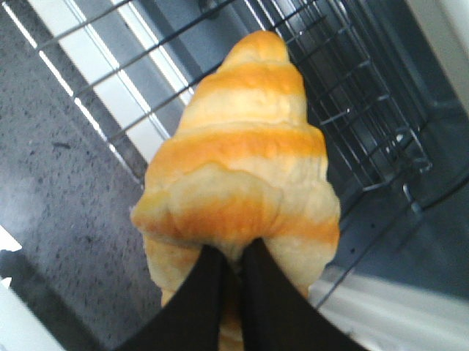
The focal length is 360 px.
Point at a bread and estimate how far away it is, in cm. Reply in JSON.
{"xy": [238, 177], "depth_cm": 10.9}
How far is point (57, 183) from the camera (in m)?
0.215
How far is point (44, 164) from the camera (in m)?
0.213
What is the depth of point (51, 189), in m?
0.213
